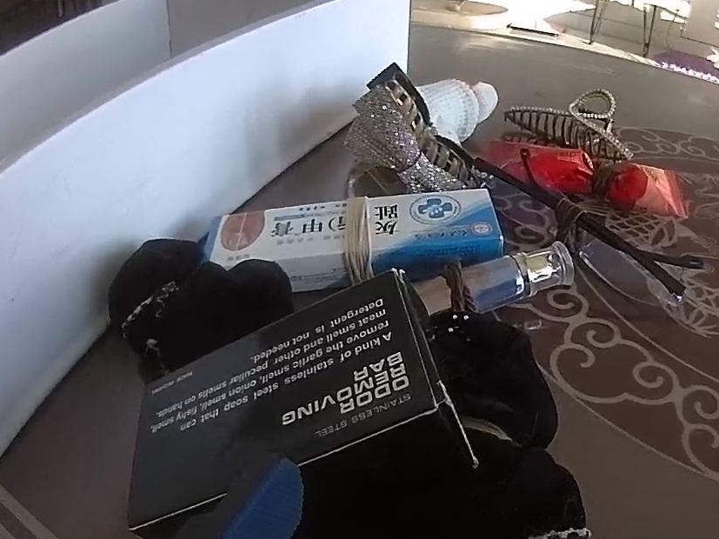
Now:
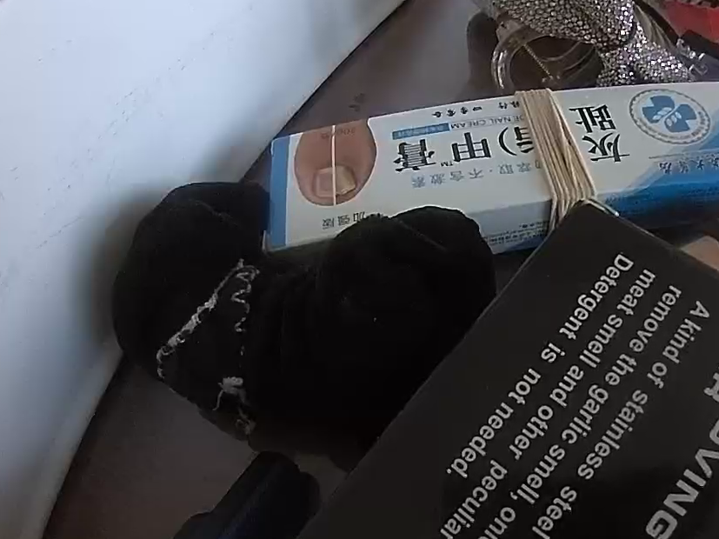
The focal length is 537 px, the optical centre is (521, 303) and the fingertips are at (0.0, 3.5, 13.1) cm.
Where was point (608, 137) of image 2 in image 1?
[390, 222]
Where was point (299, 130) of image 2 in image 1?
[229, 214]
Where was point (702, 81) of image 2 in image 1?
[469, 189]
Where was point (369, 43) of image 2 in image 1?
[293, 168]
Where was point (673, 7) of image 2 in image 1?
[494, 143]
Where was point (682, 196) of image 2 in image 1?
[428, 252]
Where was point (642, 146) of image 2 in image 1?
[409, 226]
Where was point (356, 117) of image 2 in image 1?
[260, 209]
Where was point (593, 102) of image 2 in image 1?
[390, 203]
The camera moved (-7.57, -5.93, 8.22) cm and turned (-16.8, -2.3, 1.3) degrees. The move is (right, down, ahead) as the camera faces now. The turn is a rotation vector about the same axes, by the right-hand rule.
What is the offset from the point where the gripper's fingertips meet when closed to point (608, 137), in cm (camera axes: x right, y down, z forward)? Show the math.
Same point in image 1: (390, 222)
Lens distortion: small
Without the rotation = (390, 222) rotated by (16.8, 2.3, -1.3) degrees = (398, 53)
Disparity in x = 398 − 608 = -210 px
Pixels from centre = 398 − 521 = -123 px
Depth = (focal length × move right − pixels from centre × move ahead) ÷ disparity = (537 × (-7.57) − (-123) × 8.22) ÷ (-210) = (-4065.09 − (-1011.06)) ÷ (-210) = -3054.03 ÷ (-210) = 14.5 cm
Right of the camera ≈ 2.5 cm
Down from the camera ≈ -4.7 cm
From the fingertips = (right, down, depth) − fingertips = (2.5, -4.7, 14.5) − (0.0, 3.5, 13.1) = (2.5, -8.2, 1.4) cm
Between the fingers? no
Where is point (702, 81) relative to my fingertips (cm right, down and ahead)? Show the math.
Same point in image 1: (469, 189)
Lens distortion: too large to triangulate
Estimated depth ≈ 15.4 cm
Right of the camera ≈ 5.8 cm
Down from the camera ≈ -7.1 cm
From the fingertips = (right, down, depth) − fingertips = (5.8, -7.1, 15.4) − (0.0, 3.5, 13.1) = (5.8, -10.6, 2.3) cm
Between the fingers? no
